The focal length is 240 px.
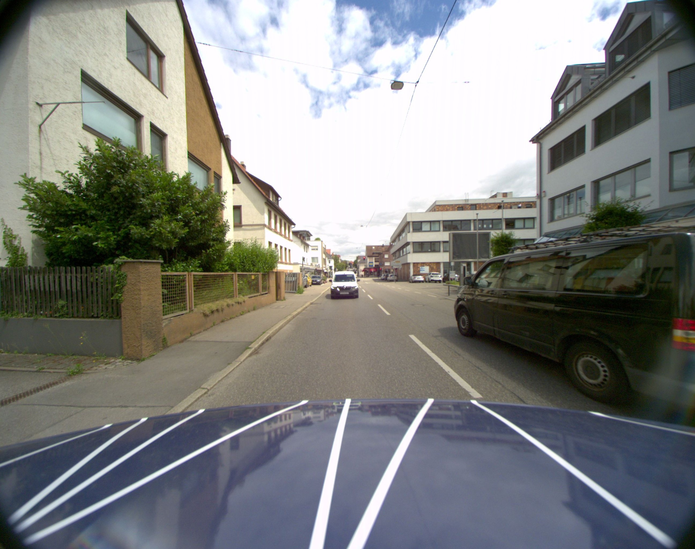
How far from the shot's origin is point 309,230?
68999mm

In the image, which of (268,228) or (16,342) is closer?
(16,342)

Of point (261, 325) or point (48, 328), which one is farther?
point (261, 325)

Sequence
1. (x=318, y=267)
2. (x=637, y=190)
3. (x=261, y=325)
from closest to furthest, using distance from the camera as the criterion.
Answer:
(x=261, y=325) → (x=637, y=190) → (x=318, y=267)

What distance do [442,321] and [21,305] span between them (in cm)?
1035

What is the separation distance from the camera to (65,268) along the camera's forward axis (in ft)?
17.3

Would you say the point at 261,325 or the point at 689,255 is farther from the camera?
the point at 261,325

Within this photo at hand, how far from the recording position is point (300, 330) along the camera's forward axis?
7.53 metres

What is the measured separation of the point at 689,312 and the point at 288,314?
9404 mm

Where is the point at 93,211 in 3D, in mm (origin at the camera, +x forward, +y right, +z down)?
(4994, -5227, -1342)

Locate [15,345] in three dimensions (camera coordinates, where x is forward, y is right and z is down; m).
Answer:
(4.26, -5.82, 1.20)

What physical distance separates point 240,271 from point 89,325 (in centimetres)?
632

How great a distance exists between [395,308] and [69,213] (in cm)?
1034

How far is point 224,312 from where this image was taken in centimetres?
730

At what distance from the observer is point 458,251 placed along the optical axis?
23.1 metres

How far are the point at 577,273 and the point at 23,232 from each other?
397 inches

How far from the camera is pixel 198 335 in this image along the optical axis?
595 cm

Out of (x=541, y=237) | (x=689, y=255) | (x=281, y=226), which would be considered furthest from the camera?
(x=281, y=226)

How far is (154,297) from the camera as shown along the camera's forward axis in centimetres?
460

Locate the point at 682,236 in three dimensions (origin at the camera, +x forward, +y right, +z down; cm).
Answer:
(235, 320, -39)

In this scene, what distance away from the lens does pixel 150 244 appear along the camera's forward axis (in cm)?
507

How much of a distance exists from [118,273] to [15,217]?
8.02ft

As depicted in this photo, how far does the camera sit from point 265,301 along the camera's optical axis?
10.9 metres
